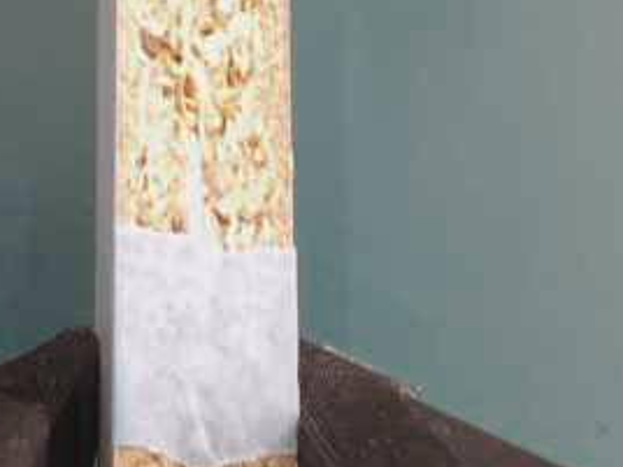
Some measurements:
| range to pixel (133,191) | 117 millimeters. |
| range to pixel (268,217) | 119 millimeters. |
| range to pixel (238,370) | 115 millimeters. |
